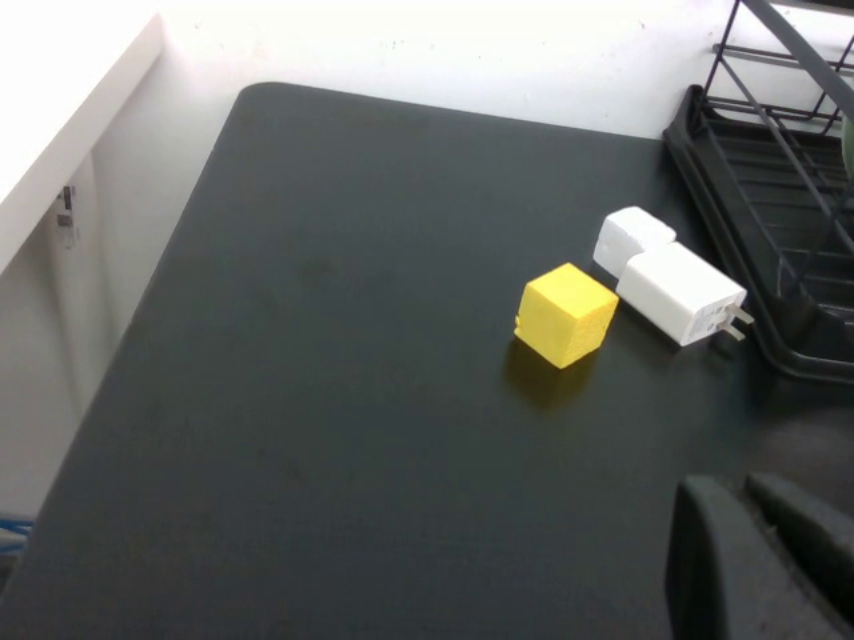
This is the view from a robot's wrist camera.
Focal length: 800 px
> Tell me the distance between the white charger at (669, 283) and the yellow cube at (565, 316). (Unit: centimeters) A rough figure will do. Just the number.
8
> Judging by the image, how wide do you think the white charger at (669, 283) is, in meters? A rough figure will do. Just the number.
0.05
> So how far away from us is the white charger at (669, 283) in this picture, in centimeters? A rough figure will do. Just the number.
47
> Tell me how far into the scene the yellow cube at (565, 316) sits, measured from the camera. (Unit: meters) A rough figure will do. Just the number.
0.42
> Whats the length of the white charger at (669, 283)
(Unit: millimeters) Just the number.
79
